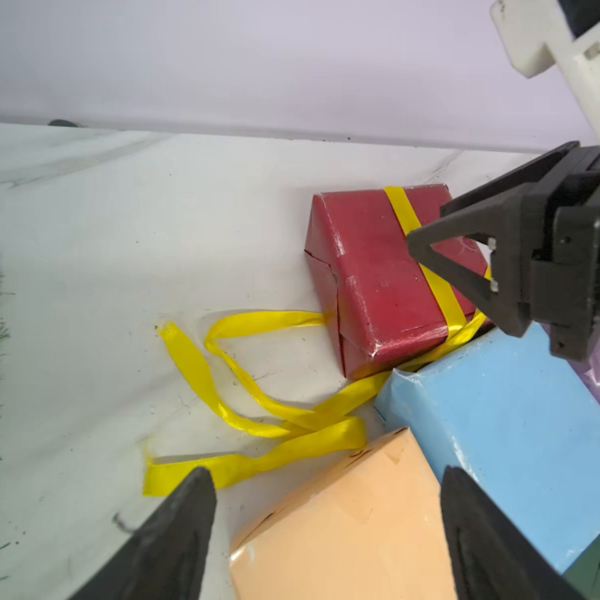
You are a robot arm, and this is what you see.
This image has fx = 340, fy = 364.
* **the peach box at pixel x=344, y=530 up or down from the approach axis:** Down.
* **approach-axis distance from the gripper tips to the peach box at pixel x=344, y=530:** 2.0 in.
